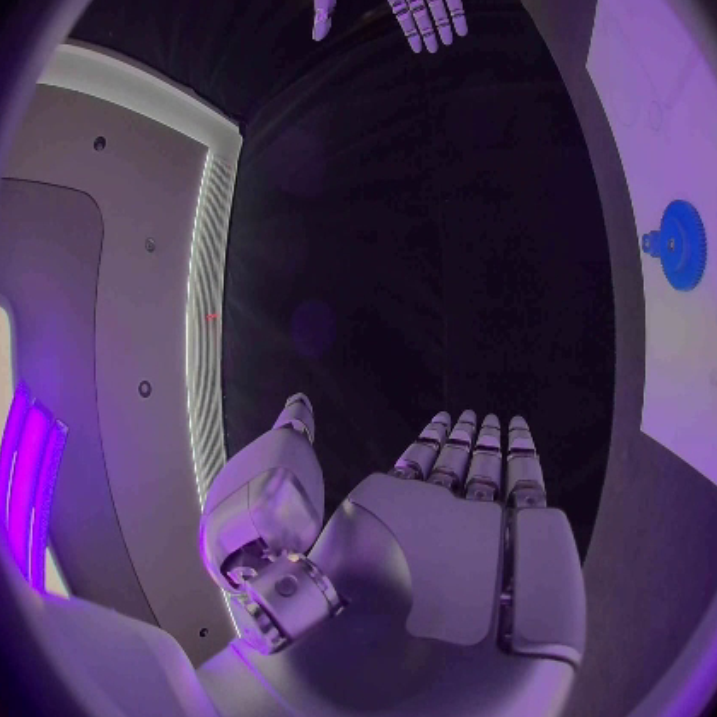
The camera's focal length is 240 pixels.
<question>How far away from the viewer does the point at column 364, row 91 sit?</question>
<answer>66.3cm</answer>
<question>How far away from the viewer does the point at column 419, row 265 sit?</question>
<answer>61.1cm</answer>
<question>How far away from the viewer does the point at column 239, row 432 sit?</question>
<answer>110.1cm</answer>
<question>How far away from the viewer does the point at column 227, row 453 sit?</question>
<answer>117.8cm</answer>
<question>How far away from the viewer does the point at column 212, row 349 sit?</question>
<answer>109.9cm</answer>
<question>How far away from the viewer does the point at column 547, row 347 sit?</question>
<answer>44.8cm</answer>
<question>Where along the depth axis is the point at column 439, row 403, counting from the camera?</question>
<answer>59.9cm</answer>
